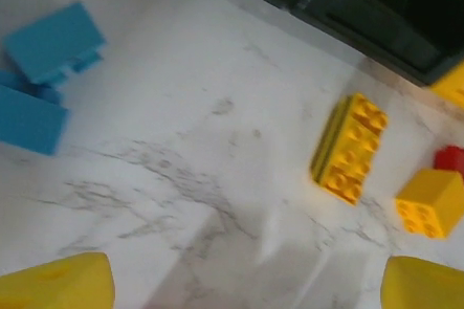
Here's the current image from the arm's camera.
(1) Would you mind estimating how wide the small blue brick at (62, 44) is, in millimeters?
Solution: The small blue brick at (62, 44): about 20 millimeters.
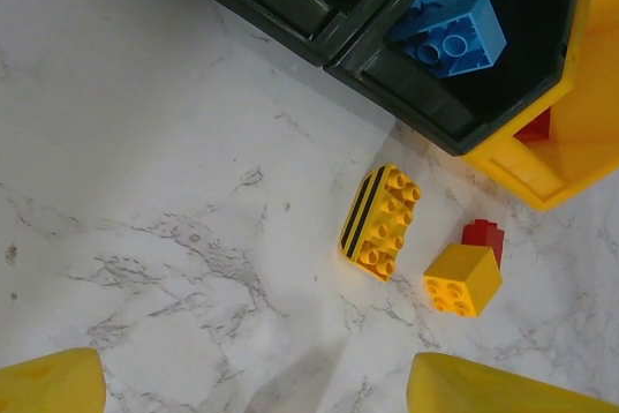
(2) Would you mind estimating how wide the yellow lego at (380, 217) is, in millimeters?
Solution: The yellow lego at (380, 217): about 36 millimeters.
